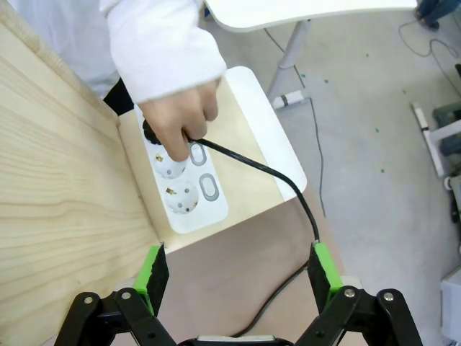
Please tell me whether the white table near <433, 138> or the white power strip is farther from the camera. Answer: white table
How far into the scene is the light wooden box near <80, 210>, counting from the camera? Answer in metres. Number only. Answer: 0.156
